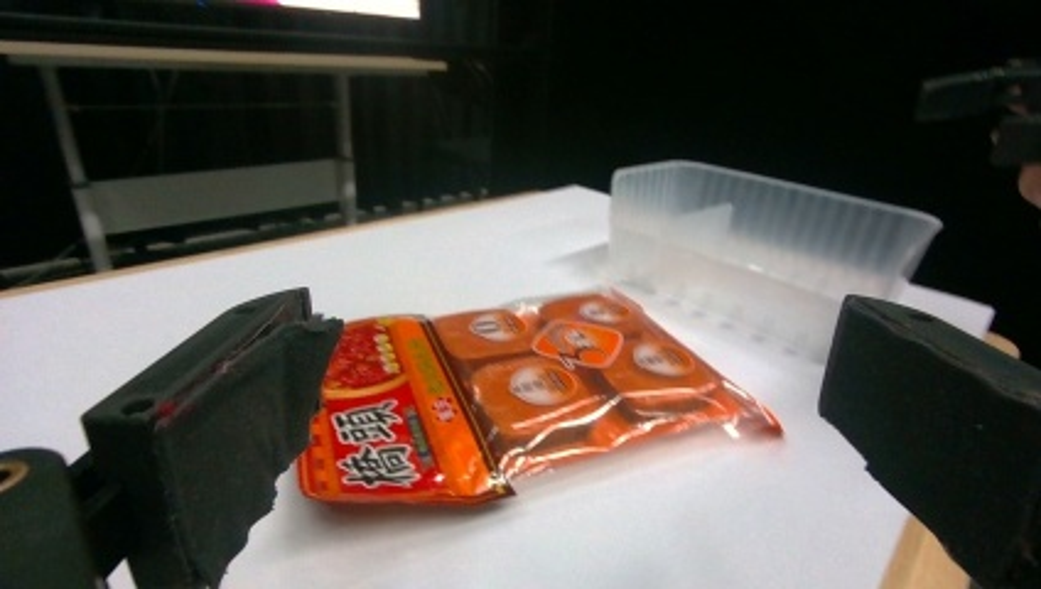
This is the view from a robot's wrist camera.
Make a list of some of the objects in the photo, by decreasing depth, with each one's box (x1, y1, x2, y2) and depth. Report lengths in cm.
1. wooden table: [0, 39, 447, 270], 150.4 cm
2. clear plastic container: [609, 162, 943, 361], 51.1 cm
3. orange snack package: [297, 292, 781, 503], 28.0 cm

